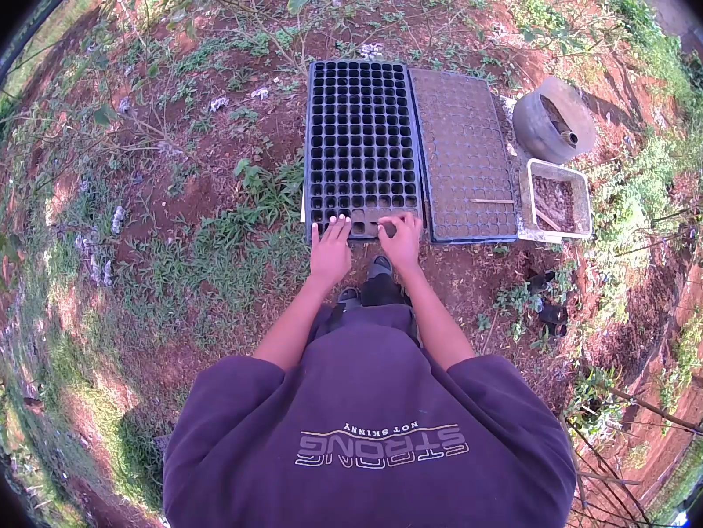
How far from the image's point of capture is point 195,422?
0.663 feet

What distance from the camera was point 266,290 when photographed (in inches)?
54.75

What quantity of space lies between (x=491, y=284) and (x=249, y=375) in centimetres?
141.1

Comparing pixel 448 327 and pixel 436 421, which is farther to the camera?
pixel 448 327

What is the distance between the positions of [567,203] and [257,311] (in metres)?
1.512

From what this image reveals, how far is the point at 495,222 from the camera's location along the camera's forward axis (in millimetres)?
638

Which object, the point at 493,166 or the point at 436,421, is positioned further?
the point at 493,166

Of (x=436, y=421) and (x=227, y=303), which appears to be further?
(x=227, y=303)

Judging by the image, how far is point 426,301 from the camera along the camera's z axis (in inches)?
18.19

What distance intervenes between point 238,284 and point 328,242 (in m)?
1.021

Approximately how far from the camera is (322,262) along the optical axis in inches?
20.89

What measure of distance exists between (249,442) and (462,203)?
0.656 m

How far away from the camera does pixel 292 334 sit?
0.409m

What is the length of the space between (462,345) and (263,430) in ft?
1.037

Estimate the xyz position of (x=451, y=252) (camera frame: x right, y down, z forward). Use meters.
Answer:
(0.554, -0.067, 1.428)

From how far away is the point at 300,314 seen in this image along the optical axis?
44.2 centimetres

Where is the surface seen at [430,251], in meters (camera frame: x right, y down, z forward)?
(0.427, -0.071, 1.417)

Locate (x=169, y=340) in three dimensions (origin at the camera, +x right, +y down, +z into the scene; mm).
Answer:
(-1191, 490, 1417)

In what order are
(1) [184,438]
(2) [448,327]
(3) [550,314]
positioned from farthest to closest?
(3) [550,314] → (2) [448,327] → (1) [184,438]

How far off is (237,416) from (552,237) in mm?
925

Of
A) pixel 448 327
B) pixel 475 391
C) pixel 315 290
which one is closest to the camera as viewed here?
pixel 475 391

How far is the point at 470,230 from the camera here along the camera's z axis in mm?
635

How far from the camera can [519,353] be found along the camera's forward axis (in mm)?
1357
